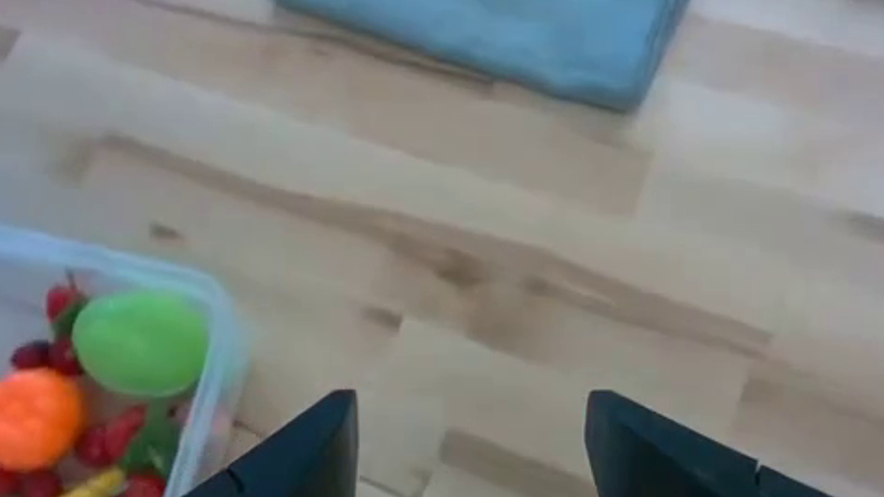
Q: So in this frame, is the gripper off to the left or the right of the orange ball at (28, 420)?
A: right
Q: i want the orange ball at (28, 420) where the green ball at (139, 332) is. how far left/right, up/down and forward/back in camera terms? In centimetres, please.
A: right by 6.0; up by 4.4; back by 0.8
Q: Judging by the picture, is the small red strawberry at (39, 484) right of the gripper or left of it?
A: left
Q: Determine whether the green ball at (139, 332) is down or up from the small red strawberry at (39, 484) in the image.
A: up
